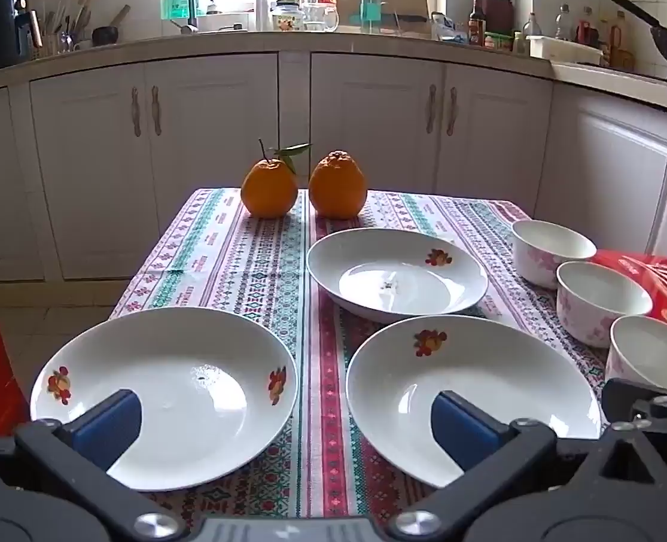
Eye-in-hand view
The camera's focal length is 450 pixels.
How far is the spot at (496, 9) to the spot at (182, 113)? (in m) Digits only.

1.24

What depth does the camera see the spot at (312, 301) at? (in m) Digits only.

0.43

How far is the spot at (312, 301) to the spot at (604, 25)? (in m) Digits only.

1.67

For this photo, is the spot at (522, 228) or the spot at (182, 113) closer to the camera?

spot at (522, 228)

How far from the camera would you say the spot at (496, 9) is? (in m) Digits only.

1.43

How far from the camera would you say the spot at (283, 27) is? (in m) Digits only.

1.41

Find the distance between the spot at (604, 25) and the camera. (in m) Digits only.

1.28

